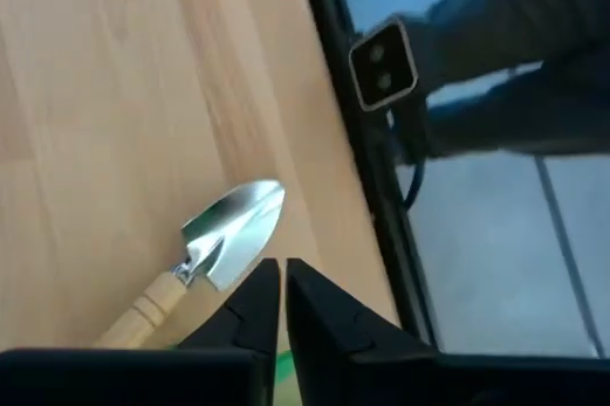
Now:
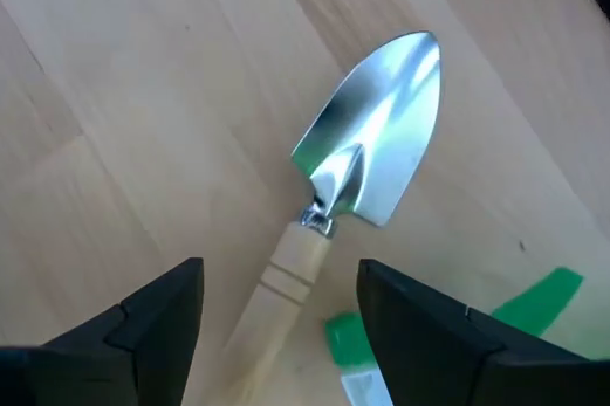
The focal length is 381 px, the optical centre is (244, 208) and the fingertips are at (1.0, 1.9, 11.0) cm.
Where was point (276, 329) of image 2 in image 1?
[133, 340]
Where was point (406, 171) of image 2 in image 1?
[245, 260]
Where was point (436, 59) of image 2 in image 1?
[281, 200]
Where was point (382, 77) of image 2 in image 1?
[249, 199]
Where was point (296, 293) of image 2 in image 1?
[155, 318]
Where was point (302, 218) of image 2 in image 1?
[174, 270]
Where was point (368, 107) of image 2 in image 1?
[236, 213]
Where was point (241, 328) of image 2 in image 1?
[110, 334]
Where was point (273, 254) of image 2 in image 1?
[147, 288]
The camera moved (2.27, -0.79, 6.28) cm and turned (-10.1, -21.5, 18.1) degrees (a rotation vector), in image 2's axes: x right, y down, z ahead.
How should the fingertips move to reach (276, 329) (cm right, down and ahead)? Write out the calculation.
Match in image 1: (133, 340)
Lens distortion: small
With the camera's turn undone = (133, 340) rotated by (10.1, 21.5, -18.1) degrees = (312, 271)
Shift in y = 271 - 329 = -58 px
Pixels from centre = 271 - 208 = 63 px
Depth = (focal length × move down - pixels from centre × move ahead) / shift = (381 × (-0.79) - 63 × 6.28) / (-58) = (-300.99 - 395.64) / (-58) = -696.63 / (-58) = 12.0 cm
Right of the camera = (x - centre x) × depth / focal length = (276 - 244) × 12.0 / 381 = 1.0 cm
Down from the camera = (y - centre y) × depth / focal length = (329 - 208) × 12.0 / 381 = 3.8 cm
Offset = (right, down, depth) - fingertips = (1.0, 3.8, 12.0) - (1.0, 1.9, 11.0) = (0.0, 1.9, 1.0) cm
Between the fingers? no
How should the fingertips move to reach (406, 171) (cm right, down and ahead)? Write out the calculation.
Match in image 1: (245, 260)
Lens distortion: small
With the camera's turn undone = (245, 260) rotated by (10.1, 21.5, -18.1) degrees = (399, 167)
Shift in x = 399 - 406 = -7 px, too small to triangulate
Depth ≈ 13.3 cm
Right of the camera = (x - centre x) × depth / focal length = (406 - 244) × 13.3 / 381 = 5.7 cm
Down from the camera = (y - centre y) × depth / focal length = (171 - 208) × 13.3 / 381 = -1.3 cm
Offset = (right, down, depth) - fingertips = (5.7, -1.3, 13.3) - (1.0, 1.9, 11.0) = (4.7, -3.2, 2.3) cm
Between the fingers? no
